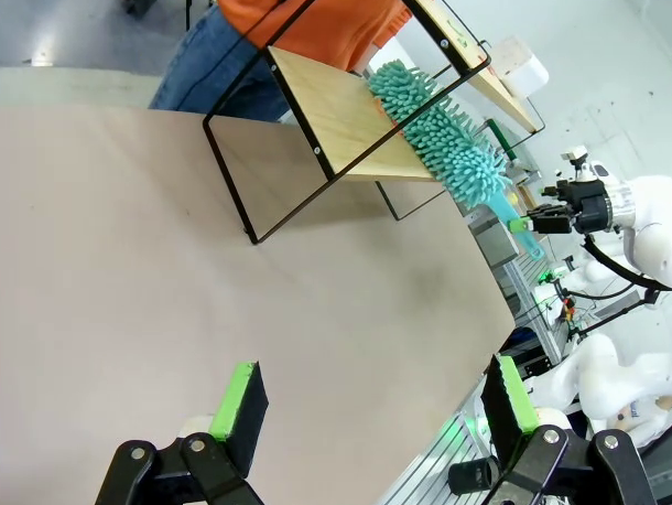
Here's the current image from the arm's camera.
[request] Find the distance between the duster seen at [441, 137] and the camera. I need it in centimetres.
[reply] 57.5 centimetres.
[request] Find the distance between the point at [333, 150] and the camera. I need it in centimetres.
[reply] 44.0 centimetres.
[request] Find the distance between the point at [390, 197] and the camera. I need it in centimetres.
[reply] 88.6 centimetres.
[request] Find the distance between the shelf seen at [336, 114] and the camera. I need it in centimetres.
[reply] 48.9 centimetres.
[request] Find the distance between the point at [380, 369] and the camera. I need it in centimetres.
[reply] 59.6 centimetres.
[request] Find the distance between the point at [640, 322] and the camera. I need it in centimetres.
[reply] 278.3 centimetres.
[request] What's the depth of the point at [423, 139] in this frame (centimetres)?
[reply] 58.9 centimetres.
